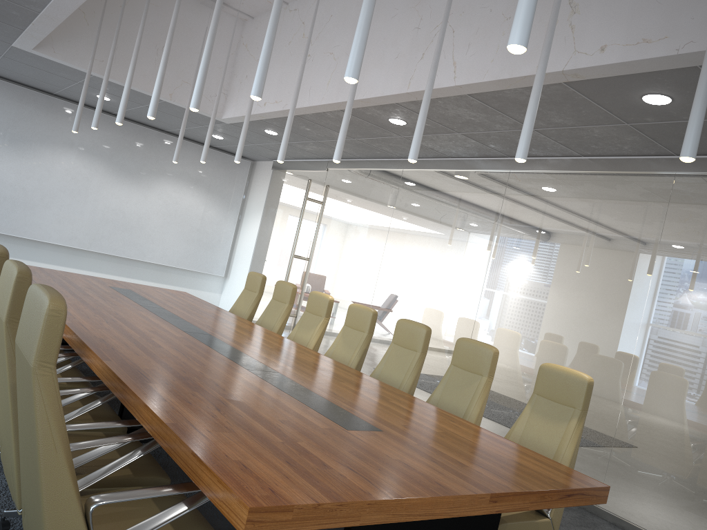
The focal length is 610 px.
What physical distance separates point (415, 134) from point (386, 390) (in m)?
1.96

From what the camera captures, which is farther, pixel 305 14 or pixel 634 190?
pixel 305 14

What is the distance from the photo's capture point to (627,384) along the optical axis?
5.82 m

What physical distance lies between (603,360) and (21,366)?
5.27 m

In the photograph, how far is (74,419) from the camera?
3788 millimetres

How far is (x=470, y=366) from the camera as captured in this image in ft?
16.6

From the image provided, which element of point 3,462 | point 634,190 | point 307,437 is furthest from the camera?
point 634,190

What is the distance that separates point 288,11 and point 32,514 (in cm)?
714

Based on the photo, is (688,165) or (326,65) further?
(326,65)

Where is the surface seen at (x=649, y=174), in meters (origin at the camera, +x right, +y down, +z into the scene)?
(2.92, -0.89, 6.04)

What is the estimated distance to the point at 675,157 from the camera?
583cm

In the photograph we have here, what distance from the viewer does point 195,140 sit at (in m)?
12.1

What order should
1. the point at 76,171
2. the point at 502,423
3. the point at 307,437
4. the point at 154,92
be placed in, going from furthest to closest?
the point at 76,171 > the point at 502,423 > the point at 154,92 > the point at 307,437

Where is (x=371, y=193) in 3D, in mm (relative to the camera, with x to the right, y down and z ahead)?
(274, -1113, 9533)

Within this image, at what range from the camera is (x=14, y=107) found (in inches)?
400

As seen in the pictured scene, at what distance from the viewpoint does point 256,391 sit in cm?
370

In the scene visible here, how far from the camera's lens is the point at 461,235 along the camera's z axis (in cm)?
786

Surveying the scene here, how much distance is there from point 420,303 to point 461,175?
1.78 metres

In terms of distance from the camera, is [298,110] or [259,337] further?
[298,110]

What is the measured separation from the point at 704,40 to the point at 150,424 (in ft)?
12.3

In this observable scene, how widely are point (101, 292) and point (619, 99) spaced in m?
5.31

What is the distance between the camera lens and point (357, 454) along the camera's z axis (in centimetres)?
292

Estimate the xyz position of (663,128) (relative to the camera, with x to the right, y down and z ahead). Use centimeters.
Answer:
(261, -115, 517)
